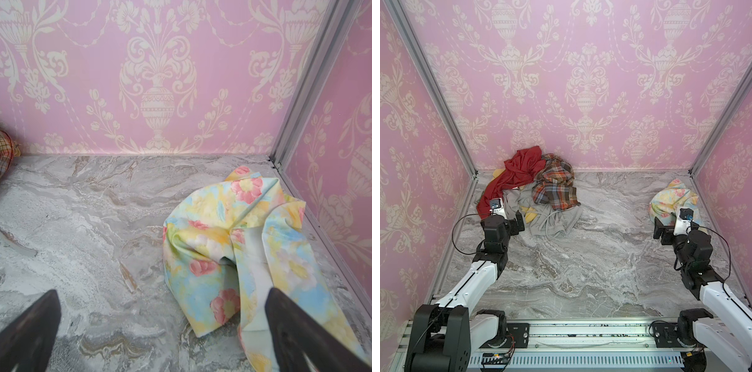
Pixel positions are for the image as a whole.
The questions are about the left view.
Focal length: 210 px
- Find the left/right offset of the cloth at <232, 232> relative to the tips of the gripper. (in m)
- 0.106 m to the right
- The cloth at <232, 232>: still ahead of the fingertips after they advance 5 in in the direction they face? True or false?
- true
